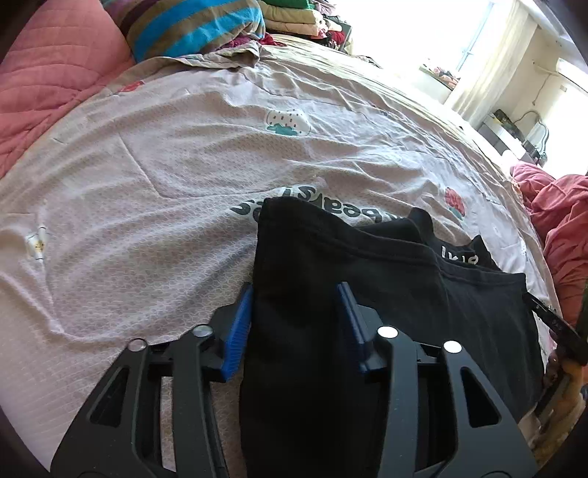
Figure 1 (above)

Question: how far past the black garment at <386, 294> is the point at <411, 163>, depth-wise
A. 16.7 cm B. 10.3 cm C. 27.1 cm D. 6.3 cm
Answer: A

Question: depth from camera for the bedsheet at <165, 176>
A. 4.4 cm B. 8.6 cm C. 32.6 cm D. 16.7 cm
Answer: D

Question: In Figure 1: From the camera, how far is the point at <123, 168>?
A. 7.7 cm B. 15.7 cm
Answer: B

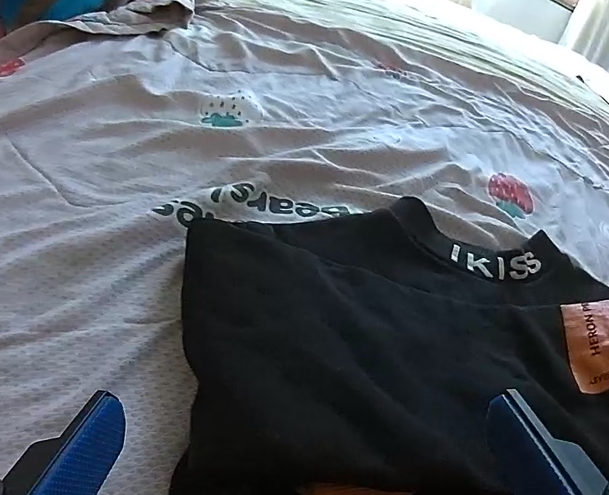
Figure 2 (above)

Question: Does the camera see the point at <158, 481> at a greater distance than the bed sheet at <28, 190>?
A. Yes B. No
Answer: B

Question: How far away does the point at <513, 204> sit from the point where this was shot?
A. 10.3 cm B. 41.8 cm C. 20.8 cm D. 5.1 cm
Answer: B

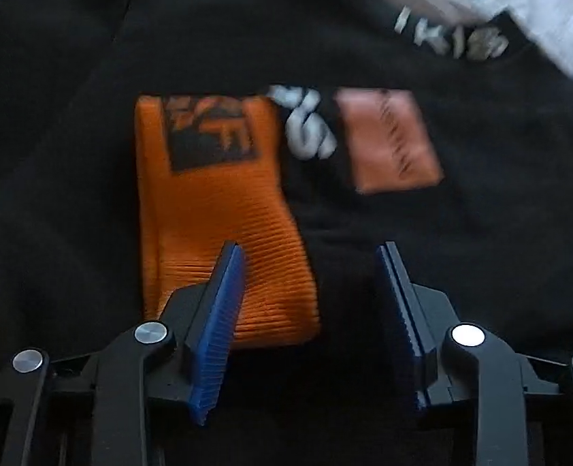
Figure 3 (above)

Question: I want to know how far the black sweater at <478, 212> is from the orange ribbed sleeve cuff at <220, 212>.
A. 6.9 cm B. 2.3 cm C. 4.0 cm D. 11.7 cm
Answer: D

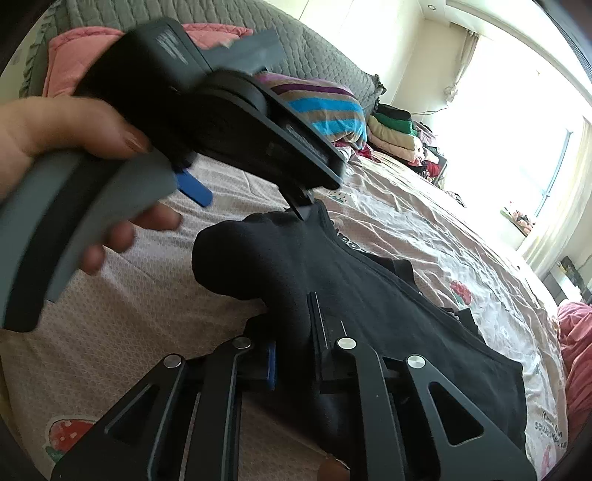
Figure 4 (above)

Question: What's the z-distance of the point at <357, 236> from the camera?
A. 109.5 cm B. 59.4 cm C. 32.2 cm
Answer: C

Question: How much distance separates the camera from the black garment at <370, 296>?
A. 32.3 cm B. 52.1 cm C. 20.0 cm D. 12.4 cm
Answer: C

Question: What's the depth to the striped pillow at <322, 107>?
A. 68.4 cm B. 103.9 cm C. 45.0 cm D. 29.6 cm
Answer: A

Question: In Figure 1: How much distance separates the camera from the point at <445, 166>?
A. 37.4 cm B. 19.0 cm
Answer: A

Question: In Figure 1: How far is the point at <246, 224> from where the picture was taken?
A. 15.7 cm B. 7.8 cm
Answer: A

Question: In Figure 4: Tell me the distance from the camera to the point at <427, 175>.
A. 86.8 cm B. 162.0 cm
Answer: B

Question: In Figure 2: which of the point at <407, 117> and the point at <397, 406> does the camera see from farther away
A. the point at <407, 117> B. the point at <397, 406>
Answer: A

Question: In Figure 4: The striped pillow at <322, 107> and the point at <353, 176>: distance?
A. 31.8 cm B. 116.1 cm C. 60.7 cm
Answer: A

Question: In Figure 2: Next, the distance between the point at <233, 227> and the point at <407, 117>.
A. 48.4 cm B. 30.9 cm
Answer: B

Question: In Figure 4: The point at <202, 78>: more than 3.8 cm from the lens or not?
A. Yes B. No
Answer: A

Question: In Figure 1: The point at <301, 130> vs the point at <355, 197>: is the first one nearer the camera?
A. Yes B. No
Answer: B

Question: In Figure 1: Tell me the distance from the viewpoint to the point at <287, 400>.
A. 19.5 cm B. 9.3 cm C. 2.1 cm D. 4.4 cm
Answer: B

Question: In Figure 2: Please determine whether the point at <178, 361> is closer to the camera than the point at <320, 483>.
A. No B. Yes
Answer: A

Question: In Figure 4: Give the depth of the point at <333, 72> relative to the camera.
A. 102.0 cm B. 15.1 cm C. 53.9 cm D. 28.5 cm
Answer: A

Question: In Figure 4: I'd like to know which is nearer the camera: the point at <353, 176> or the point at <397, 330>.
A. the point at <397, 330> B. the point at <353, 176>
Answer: A

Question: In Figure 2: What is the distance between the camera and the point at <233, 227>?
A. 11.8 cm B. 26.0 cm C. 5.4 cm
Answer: B

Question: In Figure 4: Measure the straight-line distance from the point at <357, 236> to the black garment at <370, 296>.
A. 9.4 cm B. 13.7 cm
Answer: B

